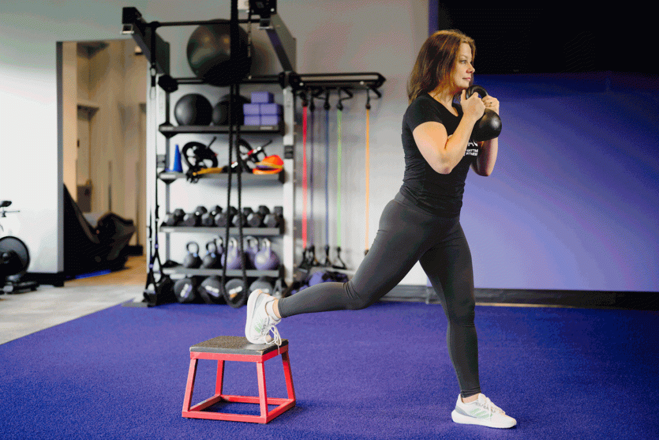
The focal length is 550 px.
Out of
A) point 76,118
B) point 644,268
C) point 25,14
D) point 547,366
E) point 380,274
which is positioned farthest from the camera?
point 76,118

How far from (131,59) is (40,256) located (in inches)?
183

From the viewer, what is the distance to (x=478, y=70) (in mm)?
4613

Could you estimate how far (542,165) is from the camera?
4.97 metres

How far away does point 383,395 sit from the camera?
7.95ft

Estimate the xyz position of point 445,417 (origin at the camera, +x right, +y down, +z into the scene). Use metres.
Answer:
(0.45, 0.77, 2.14)

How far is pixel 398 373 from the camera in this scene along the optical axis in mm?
2773

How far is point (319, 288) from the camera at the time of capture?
201cm

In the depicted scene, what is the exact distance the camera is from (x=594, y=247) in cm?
491

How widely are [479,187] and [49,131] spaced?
4.44m

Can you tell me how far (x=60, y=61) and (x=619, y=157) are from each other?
5620 millimetres

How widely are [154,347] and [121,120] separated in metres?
6.92

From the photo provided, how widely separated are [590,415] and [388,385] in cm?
85

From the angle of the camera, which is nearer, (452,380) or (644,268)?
(452,380)

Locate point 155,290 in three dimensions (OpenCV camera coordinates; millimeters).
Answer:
(-1488, 600, 4711)

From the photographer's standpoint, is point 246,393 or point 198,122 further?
point 198,122

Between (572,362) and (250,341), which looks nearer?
(250,341)

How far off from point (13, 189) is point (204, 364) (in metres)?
4.19

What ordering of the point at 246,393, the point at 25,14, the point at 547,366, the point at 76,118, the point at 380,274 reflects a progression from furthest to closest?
the point at 76,118 > the point at 25,14 > the point at 547,366 > the point at 246,393 > the point at 380,274

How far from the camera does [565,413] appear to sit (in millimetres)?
2195

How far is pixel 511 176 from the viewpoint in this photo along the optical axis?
500 centimetres

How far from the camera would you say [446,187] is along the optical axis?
6.32ft

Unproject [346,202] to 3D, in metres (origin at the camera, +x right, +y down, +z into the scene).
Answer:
(0.17, -0.17, 5.38)
